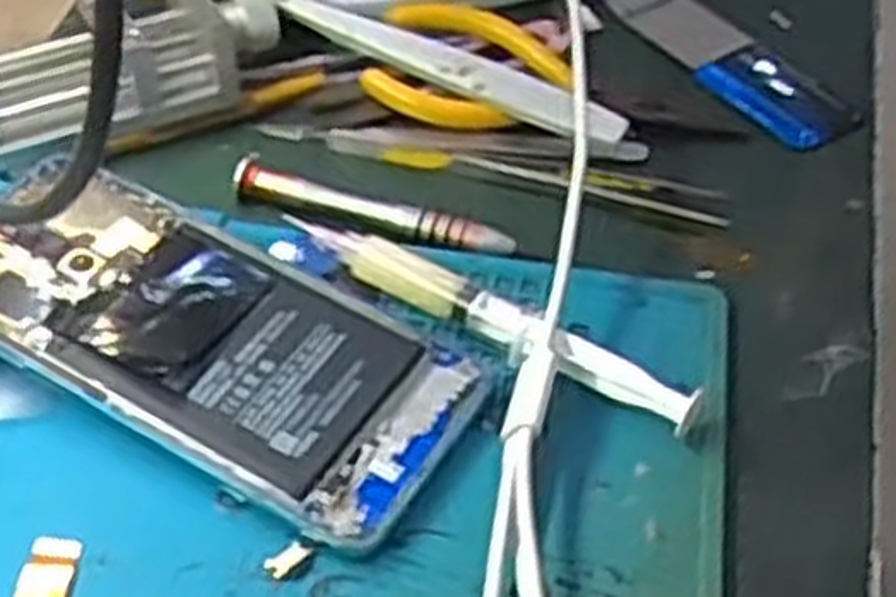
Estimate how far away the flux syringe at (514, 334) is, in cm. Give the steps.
Opposite edges: (285, 218), (700, 418)
Actual span ≈ 13.4 cm
Span in pixels = sqrt((700 - 285)^2 + (418 - 218)^2) = 461 px
Focal length ≈ 1290 px
Distance from the camera = focal length * actual span / span in pixels = 1290 * 13.4 / 461 = 37.5 cm
